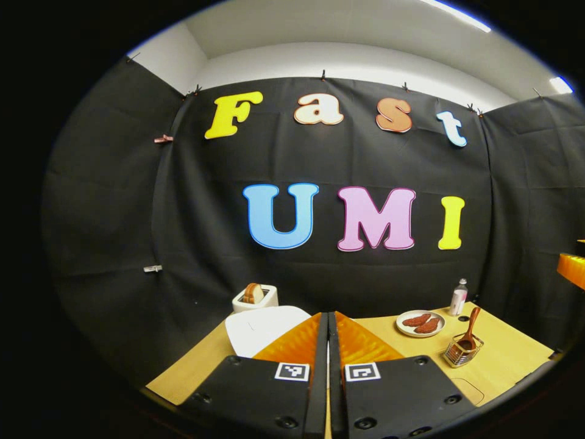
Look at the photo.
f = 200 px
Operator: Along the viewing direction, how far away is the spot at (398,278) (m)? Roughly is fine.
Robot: 0.73m
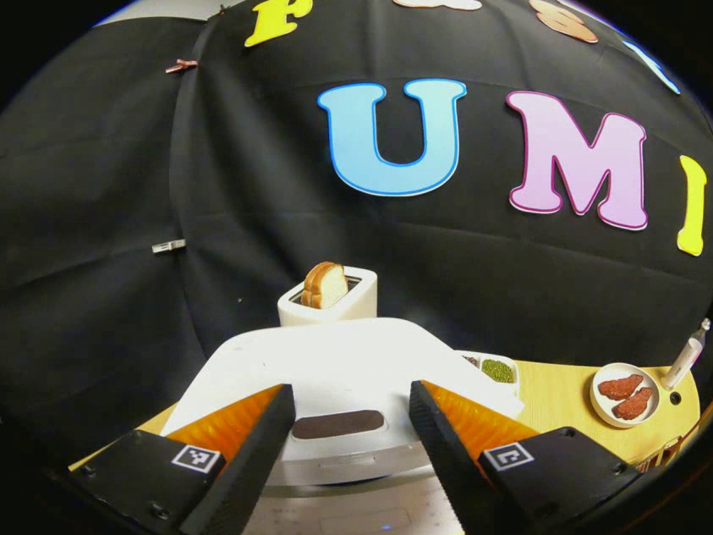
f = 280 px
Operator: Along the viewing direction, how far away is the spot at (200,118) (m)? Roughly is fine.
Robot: 0.59m
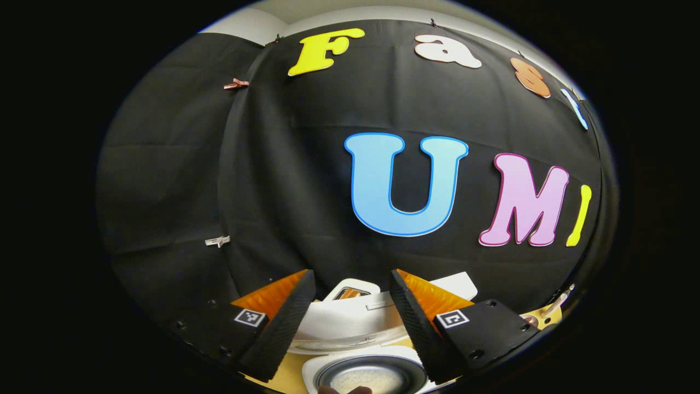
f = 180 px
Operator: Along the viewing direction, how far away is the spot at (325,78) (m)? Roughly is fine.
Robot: 0.42m
